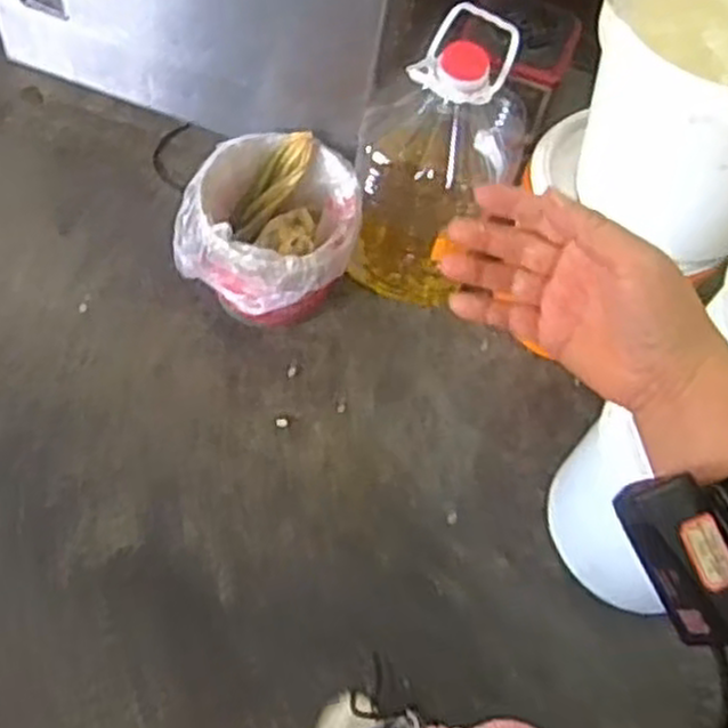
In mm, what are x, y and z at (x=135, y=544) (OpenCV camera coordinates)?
(-368, 277, 1387)

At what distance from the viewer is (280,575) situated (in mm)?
1412

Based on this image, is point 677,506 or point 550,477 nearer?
point 677,506

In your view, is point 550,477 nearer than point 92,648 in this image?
No

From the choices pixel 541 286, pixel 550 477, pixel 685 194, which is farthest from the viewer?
pixel 550 477

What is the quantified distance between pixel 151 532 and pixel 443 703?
0.499m

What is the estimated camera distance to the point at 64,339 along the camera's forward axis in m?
1.507

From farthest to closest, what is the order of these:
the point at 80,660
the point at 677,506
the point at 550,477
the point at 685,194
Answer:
the point at 550,477 → the point at 80,660 → the point at 685,194 → the point at 677,506

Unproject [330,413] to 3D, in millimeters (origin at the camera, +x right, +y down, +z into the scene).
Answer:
(-66, 77, 1522)

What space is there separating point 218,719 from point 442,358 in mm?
685

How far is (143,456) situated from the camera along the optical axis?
145.1 cm

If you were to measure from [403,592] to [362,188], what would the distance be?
0.640 metres

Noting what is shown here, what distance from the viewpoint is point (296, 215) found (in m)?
1.533

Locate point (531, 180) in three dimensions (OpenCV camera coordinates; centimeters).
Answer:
(25.8, -29.5, 135.9)

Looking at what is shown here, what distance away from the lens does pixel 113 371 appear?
1.498 m

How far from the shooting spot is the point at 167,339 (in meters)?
1.540

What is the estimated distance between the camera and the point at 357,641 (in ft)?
4.532

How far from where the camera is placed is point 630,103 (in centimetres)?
112.1

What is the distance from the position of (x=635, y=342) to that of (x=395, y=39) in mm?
1023

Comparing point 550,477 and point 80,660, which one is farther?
point 550,477

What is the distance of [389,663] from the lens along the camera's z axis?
1367mm

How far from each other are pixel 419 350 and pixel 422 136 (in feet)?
1.304

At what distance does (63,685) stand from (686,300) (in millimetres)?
1145
